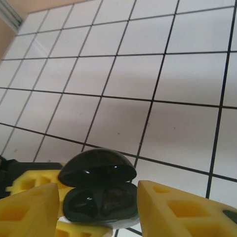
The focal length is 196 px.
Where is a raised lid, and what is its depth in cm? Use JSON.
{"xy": [98, 170], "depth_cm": 11.1}
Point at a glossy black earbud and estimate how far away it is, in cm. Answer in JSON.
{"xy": [84, 200], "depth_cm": 11.4}
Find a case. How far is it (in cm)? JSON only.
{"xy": [100, 202], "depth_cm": 10.8}
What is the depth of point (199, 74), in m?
0.315
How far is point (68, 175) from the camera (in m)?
0.116
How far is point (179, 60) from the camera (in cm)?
34.3
